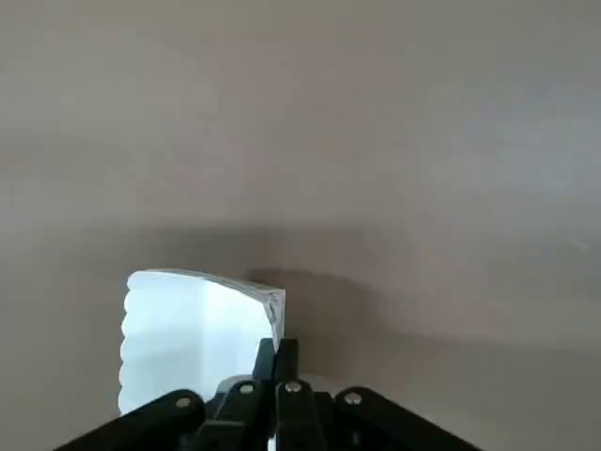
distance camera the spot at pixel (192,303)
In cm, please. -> 17.8 cm.
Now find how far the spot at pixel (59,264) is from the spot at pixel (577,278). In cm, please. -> Around 32.1 cm, point to point.
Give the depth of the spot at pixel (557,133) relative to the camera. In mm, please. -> About 181 mm from the camera.
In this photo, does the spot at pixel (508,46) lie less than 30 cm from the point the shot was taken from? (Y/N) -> Y
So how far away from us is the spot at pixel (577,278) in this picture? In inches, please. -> About 7.2 in.
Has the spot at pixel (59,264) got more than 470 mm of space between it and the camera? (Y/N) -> N
